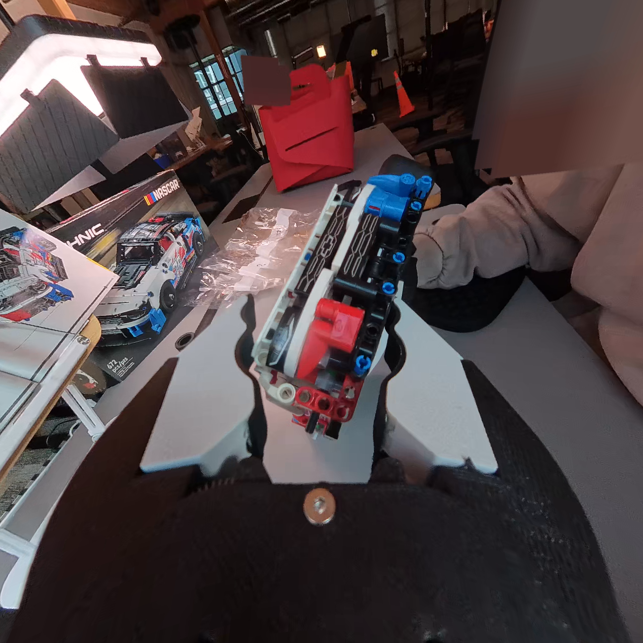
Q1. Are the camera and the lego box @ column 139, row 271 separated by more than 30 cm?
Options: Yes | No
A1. Yes

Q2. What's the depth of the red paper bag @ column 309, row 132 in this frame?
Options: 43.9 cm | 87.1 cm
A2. 87.1 cm

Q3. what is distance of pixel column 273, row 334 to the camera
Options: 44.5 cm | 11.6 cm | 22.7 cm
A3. 11.6 cm

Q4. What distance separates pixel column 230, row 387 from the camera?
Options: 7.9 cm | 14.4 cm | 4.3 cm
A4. 7.9 cm

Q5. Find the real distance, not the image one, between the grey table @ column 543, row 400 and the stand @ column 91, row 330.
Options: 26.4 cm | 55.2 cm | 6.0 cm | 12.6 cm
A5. 55.2 cm

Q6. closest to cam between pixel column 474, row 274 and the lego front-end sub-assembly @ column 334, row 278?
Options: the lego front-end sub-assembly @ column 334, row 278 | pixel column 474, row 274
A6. the lego front-end sub-assembly @ column 334, row 278

